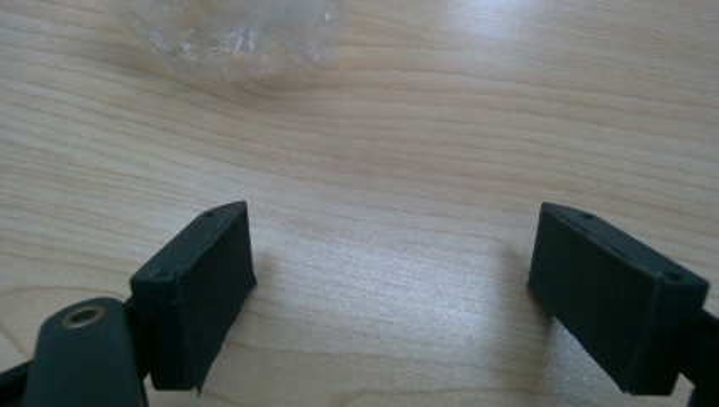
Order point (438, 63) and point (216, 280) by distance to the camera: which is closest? point (216, 280)
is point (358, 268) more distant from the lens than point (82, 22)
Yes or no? No.
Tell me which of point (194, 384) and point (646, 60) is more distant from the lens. point (646, 60)
